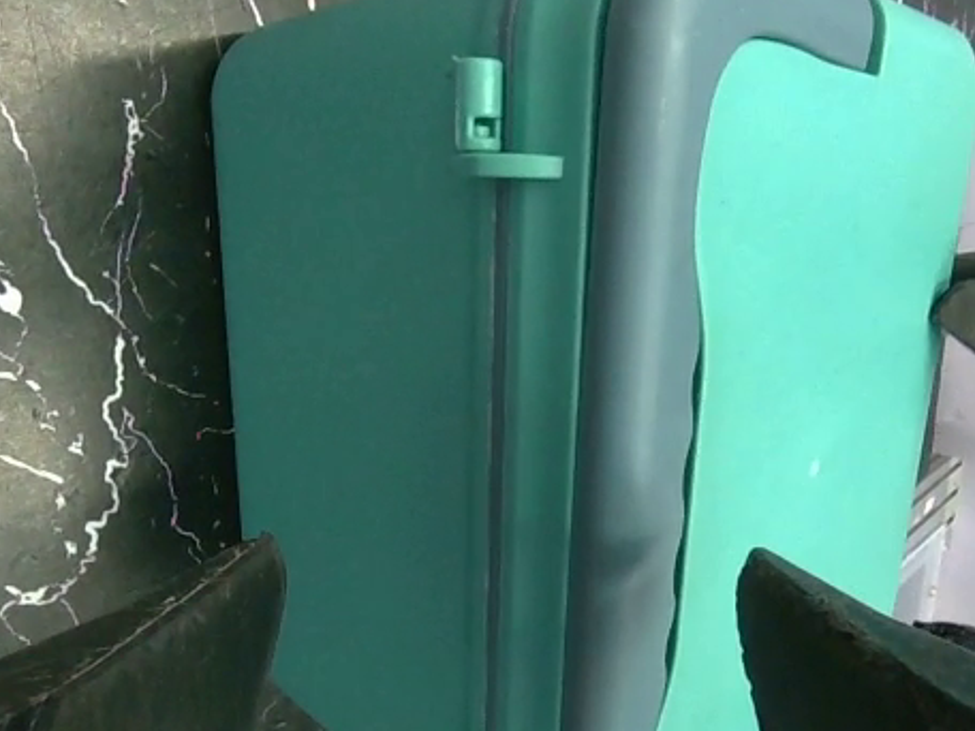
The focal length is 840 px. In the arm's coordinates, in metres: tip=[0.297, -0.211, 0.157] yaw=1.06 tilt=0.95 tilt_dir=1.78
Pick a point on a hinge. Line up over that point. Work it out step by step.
Hinge: pixel (480, 75)
Going straight down, the gripper lands at: (162, 417)
Error right in the picture ≈ 0.006 m
Error up in the picture ≈ 0.081 m
Picture right, in the arm's axes = (cos(yaw), sin(yaw)) = (cos(1.06), sin(1.06)) = (0.489, 0.872)
Picture up, in the arm's axes = (-sin(yaw), cos(yaw)) = (-0.872, 0.489)
Move = error right · picture right + error up · picture up = 0.006 · (0.489, 0.872) + 0.081 · (-0.872, 0.489) = (-0.068, 0.045) m
New position = tip + move = (0.297, -0.211) + (-0.068, 0.045) = (0.229, -0.166) m
Distance to move = √((-0.068)² + 0.045²) = 0.082 m
Lined up already (within 0.02 m)? 0.082 ≥ 0.02, so no
